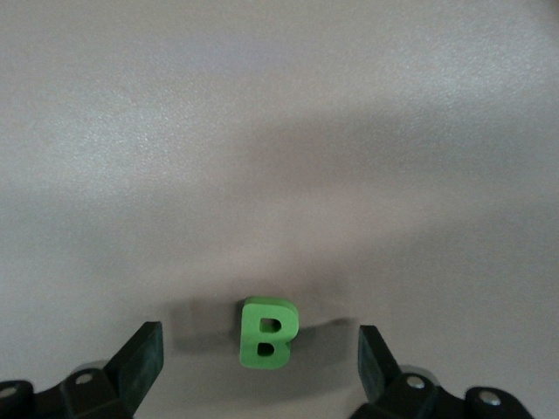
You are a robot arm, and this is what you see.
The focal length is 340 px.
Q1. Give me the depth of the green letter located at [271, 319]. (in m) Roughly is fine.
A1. 0.15

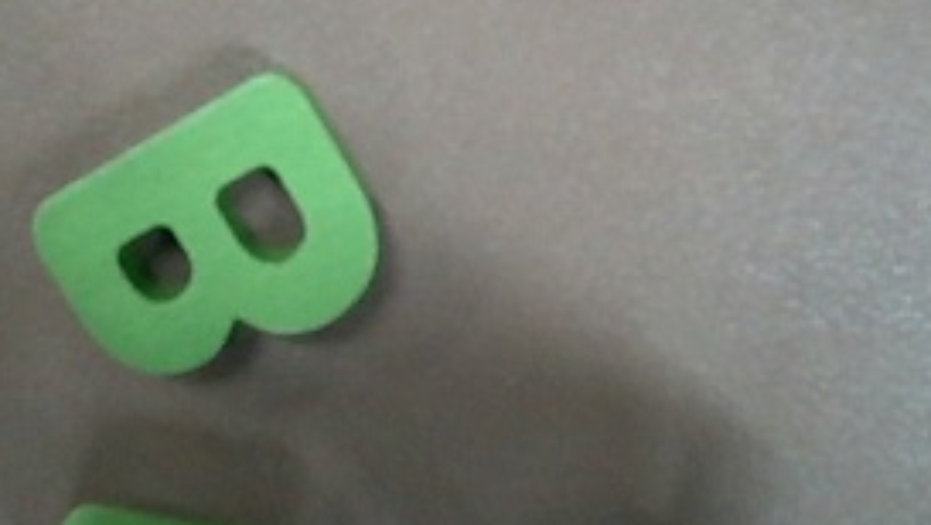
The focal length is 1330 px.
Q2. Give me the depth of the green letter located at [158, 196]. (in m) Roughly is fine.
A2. 0.13

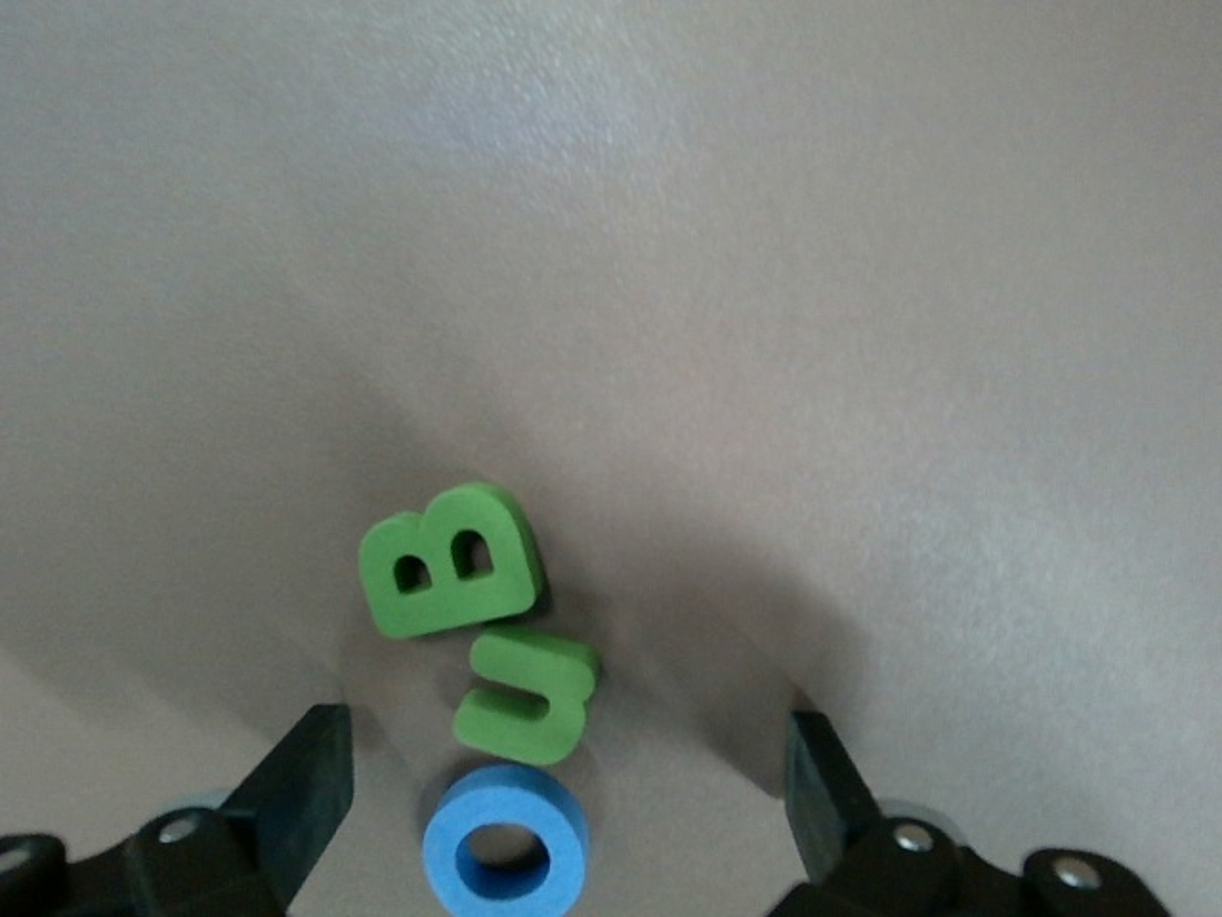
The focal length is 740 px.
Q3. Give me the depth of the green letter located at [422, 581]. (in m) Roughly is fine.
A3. 0.14

